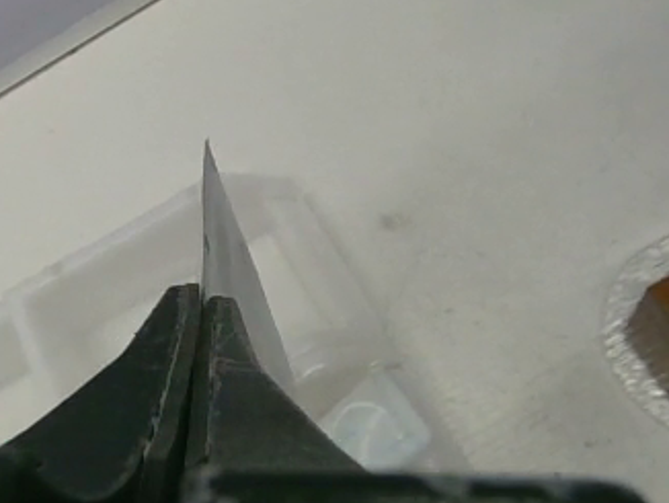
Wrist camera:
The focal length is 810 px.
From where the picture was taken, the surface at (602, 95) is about 52 centimetres away.
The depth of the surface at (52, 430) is 8 centimetres.
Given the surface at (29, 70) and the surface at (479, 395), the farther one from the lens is the surface at (29, 70).
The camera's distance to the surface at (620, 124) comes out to 51 centimetres.
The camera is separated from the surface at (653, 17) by 54 centimetres.
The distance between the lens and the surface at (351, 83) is 55 centimetres.
